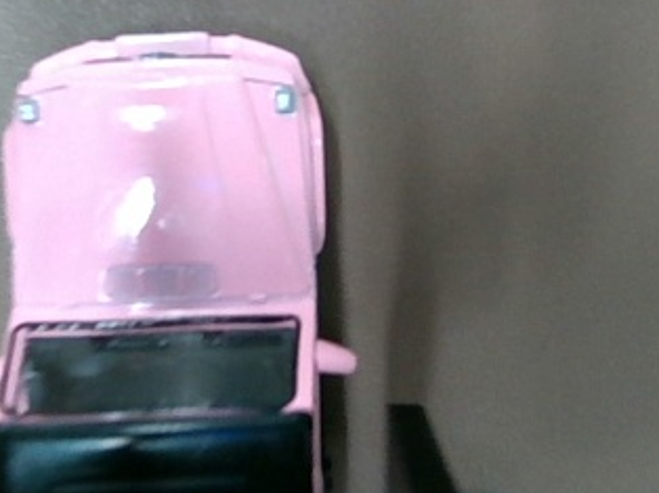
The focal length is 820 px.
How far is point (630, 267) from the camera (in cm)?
15.3
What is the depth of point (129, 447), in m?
0.111
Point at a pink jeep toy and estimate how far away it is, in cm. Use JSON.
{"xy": [152, 431], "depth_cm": 11.1}
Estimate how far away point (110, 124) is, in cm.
12.4
